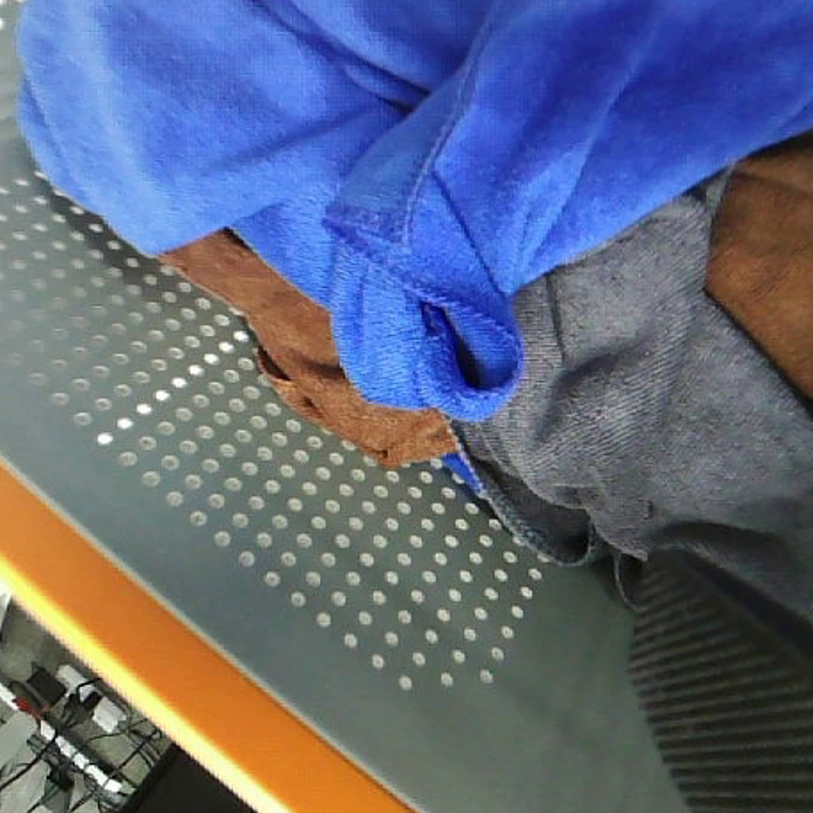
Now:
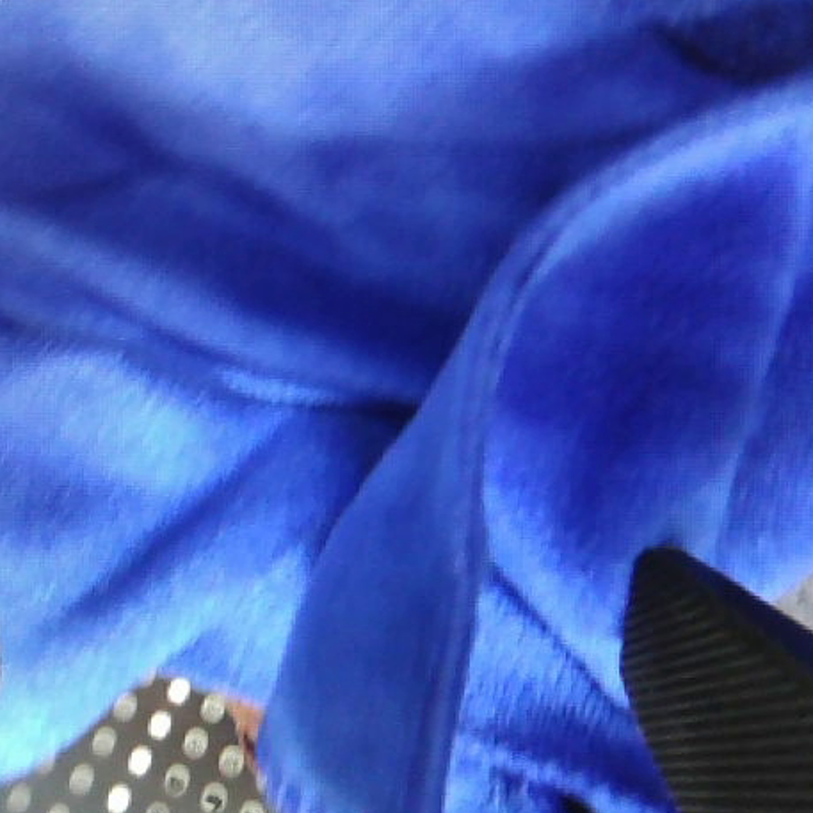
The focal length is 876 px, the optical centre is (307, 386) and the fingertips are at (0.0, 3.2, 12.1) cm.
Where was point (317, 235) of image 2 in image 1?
out of view
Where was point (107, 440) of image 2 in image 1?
[275, 77]
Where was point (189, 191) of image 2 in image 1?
out of view
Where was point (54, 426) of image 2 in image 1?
[249, 59]
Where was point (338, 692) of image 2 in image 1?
[368, 178]
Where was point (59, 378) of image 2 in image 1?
[258, 35]
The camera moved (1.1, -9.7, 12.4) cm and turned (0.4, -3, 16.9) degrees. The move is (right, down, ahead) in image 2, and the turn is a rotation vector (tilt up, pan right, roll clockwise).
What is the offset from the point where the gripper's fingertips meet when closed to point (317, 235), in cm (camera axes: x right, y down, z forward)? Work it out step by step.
In image 1: out of view, so can't triangulate
Estimated depth: about 13.9 cm
Right of the camera = (x - centre x) * depth / focal length = (317 - 307) * 13.9 / 876 = 0.2 cm
Down from the camera = (y - centre y) * depth / focal length = (235 - 386) * 13.9 / 876 = -2.4 cm
From the fingertips = (right, down, depth) - fingertips = (0.2, -2.4, 13.9) - (0.0, 3.2, 12.1) = (0.2, -5.6, 1.8) cm
Between the fingers? no
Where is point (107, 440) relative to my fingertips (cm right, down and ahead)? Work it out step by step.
In image 1: (275, 77)
Lens distortion: small
Without the rotation = (275, 77) rotated by (-0.4, 3, -16.9) degrees = (233, 101)
Disparity in y = 101 - 440 = -339 px
Pixels from centre = 101 - 386 = -285 px
Depth = (focal length * move down - pixels from centre * move ahead) / disparity = (876 * (-9.7) - (-285) * 12.4) / (-339) = (-8497.2 - (-3534)) / (-339) = -4963.2 / (-339) = 14.6 cm
Right of the camera = (x - centre x) * depth / focal length = (107 - 307) * 14.6 / 876 = -3.3 cm
Down from the camera = (y - centre y) * depth / focal length = (440 - 386) * 14.6 / 876 = 0.9 cm
From the fingertips = (right, down, depth) - fingertips = (-3.3, 0.9, 14.6) - (0.0, 3.2, 12.1) = (-3.3, -2.3, 2.5) cm
Between the fingers? no
